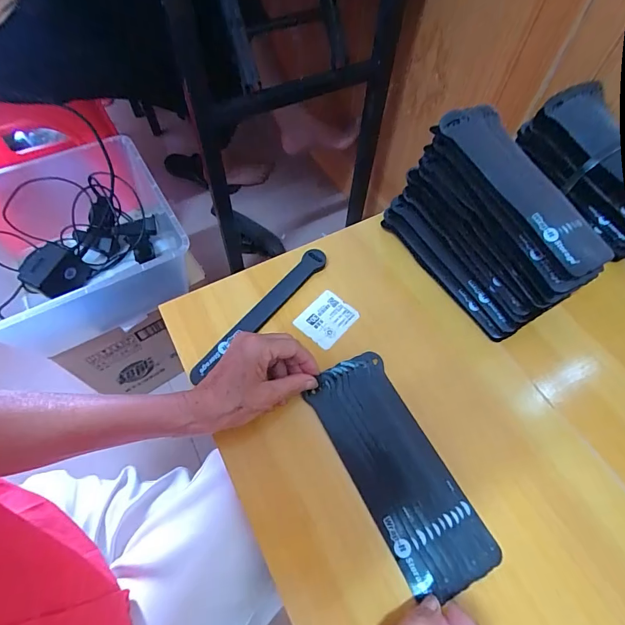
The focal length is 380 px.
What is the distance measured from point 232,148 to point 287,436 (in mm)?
1005

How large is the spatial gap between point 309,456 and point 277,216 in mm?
1066

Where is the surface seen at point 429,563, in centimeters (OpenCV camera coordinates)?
(9.2, 19.6, 30.0)

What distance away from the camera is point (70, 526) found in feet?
1.138

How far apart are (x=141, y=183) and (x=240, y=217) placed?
495mm

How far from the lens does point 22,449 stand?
0.285m

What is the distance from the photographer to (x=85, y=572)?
0.980ft

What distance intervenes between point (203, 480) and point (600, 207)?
547 mm

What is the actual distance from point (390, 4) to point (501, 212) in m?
0.562

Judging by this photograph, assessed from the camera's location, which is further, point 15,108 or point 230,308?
point 15,108

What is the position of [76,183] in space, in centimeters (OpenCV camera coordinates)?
(-41.2, -22.6, 65.4)

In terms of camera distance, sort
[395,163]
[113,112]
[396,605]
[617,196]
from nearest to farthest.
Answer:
[396,605] → [617,196] → [395,163] → [113,112]

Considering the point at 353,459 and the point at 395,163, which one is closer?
the point at 353,459

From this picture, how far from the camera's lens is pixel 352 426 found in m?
0.352

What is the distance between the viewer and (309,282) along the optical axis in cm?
43.4

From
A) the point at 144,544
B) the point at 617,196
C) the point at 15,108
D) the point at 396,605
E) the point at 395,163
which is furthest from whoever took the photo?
the point at 395,163

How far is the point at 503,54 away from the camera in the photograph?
58.6cm

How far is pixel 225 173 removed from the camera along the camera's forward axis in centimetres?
121.6

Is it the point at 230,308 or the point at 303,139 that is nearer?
the point at 230,308

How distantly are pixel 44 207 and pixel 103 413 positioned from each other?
543mm

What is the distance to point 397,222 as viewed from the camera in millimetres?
461

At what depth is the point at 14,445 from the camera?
281 millimetres

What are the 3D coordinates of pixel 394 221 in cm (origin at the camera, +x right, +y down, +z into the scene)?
(10.2, -11.2, 46.3)
